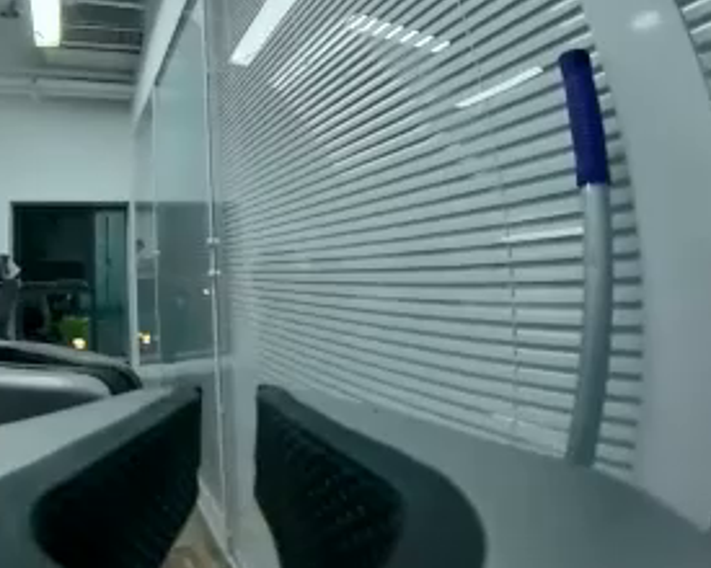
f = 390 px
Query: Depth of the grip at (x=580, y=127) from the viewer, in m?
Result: 0.43 m.
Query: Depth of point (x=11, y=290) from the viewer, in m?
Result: 2.24 m.
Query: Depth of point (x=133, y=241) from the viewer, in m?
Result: 3.75 m.
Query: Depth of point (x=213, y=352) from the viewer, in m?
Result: 1.54 m.
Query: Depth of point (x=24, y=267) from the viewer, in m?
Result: 3.23 m.
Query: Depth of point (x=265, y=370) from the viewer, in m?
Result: 1.18 m.
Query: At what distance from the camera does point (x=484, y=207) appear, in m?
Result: 0.56 m.
